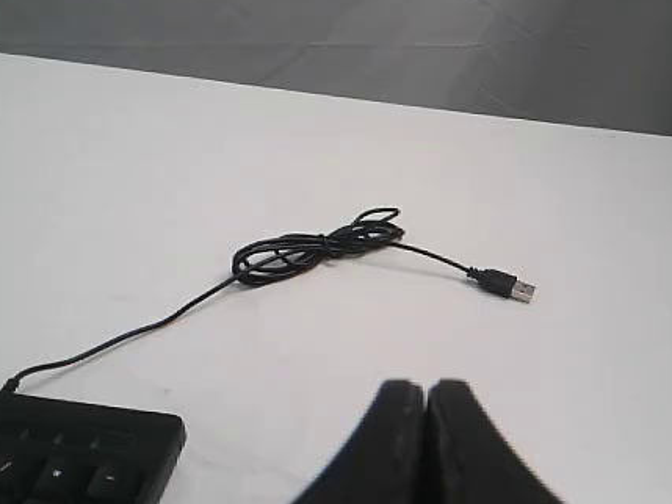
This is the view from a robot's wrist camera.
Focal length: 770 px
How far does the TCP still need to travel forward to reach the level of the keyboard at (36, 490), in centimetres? 13
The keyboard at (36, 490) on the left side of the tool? Yes
